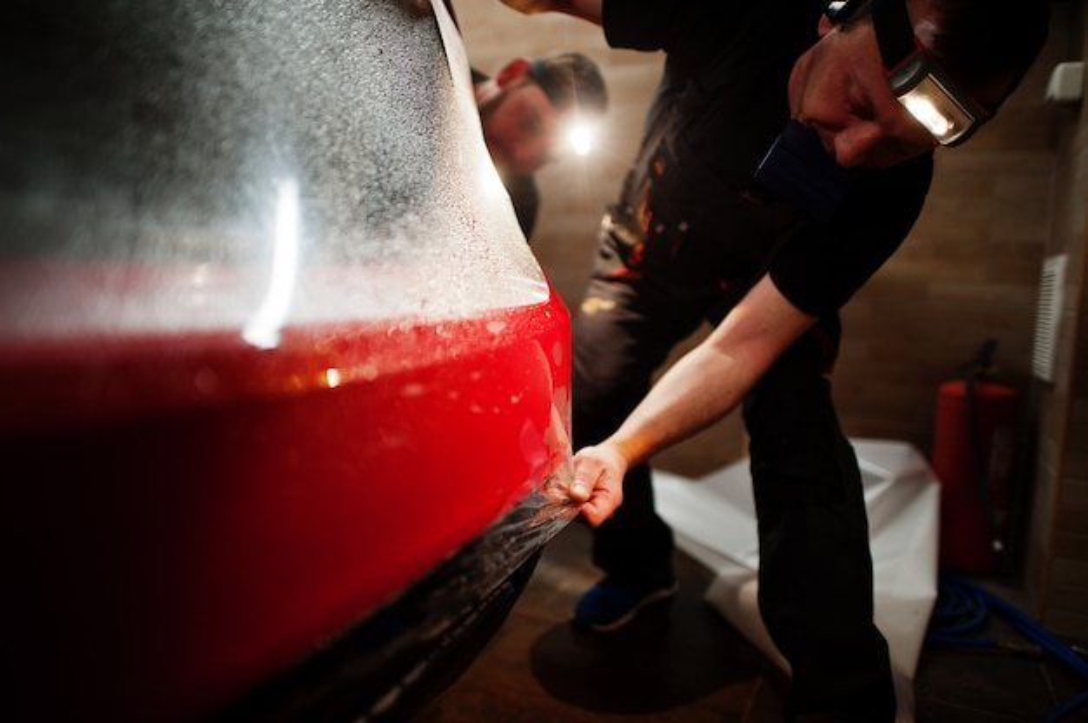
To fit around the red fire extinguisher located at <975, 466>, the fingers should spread 18 cm.
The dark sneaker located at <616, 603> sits 148 cm from the camera.
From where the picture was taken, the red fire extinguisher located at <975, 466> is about 172 cm away.
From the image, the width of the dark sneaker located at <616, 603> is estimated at 10 cm.
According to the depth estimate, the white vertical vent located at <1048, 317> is 160 cm from the camera.
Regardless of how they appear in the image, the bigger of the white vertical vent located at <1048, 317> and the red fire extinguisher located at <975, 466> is the red fire extinguisher.
